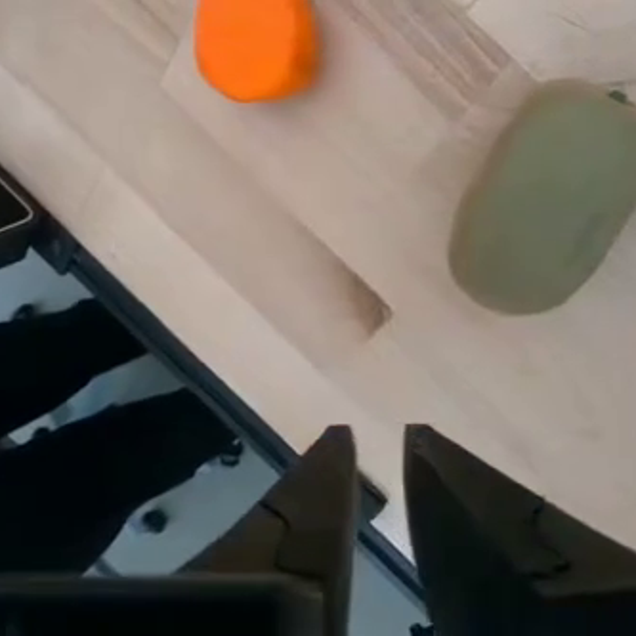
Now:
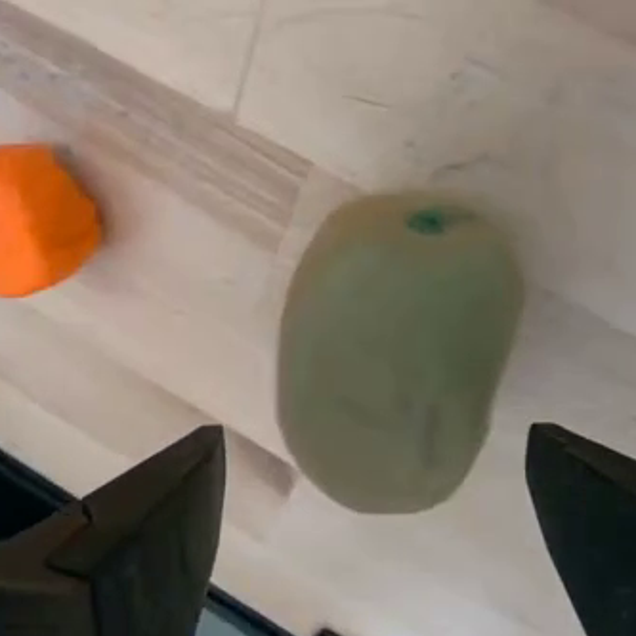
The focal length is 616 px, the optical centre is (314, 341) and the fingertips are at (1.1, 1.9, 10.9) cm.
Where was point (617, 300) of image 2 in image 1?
out of view
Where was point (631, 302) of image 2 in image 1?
out of view
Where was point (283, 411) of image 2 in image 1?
[461, 223]
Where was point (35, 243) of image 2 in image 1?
[290, 54]
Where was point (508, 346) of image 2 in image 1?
[635, 206]
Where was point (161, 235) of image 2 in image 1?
[361, 90]
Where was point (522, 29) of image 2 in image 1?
out of view
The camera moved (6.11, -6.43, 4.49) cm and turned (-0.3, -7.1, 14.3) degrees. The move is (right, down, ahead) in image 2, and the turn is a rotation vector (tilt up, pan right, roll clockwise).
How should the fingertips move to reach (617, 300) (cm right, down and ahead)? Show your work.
Same point in image 1: out of view, so can't triangulate
Depth by eye ~ 12.5 cm
Right of the camera = (x - centre x) * depth / focal length = (617 - 314) * 12.5 / 616 = 6.1 cm
Down from the camera = (y - centre y) * depth / focal length = (300 - 341) * 12.5 / 616 = -0.8 cm
Offset = (right, down, depth) - fingertips = (6.1, -0.8, 12.5) - (1.1, 1.9, 10.9) = (5.0, -2.7, 1.6) cm
If I closed now, would that point be between the fingertips? no
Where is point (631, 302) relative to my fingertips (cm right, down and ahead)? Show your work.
Same point in image 1: out of view, so can't triangulate
Depth by eye ~ 12.4 cm
Right of the camera = (x - centre x) * depth / focal length = (631 - 314) * 12.4 / 616 = 6.4 cm
Down from the camera = (y - centre y) * depth / focal length = (302 - 341) * 12.4 / 616 = -0.8 cm
Offset = (right, down, depth) - fingertips = (6.4, -0.8, 12.4) - (1.1, 1.9, 10.9) = (5.3, -2.7, 1.5) cm
If I closed now, would that point be between the fingertips? no
